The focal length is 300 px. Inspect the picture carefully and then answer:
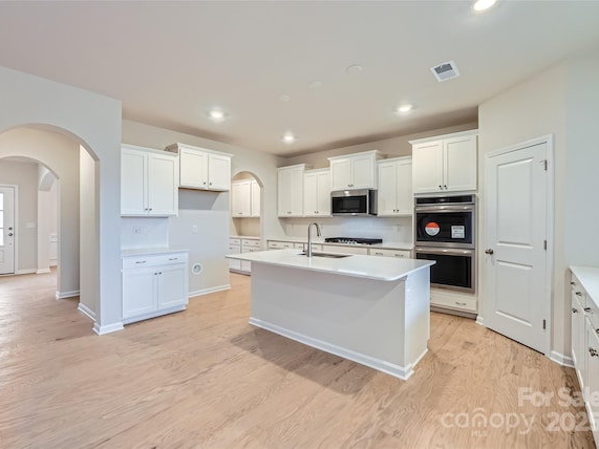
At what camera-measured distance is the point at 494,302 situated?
350cm

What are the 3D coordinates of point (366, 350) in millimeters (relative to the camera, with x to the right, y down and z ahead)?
(591, 1123, 2685)

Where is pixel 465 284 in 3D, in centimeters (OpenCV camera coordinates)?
(212, 77, 392)

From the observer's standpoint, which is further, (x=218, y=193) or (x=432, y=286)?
(x=218, y=193)

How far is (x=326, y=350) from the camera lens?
2928 mm

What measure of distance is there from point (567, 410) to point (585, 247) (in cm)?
138

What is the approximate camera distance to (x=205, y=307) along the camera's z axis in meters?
4.34

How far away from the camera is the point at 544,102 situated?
9.54 ft

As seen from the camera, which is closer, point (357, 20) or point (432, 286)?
point (357, 20)

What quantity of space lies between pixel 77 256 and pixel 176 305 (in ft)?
7.49

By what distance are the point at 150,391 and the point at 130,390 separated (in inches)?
6.3

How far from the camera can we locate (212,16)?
6.72 feet

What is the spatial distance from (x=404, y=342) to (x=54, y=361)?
3.11 m

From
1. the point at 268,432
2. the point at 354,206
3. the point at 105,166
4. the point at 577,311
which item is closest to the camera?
the point at 268,432

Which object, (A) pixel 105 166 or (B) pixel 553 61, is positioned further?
(A) pixel 105 166

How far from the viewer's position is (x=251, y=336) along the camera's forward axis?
3.31 meters

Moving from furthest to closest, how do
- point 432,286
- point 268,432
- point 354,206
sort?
1. point 354,206
2. point 432,286
3. point 268,432

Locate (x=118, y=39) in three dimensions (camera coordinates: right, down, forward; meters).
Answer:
(-1.42, -1.45, 2.30)

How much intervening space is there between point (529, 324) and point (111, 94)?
199 inches

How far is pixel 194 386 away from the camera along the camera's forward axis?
7.59 feet

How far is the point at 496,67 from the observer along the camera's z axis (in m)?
2.83

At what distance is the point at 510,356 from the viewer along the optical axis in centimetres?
290

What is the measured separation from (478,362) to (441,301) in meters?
1.46
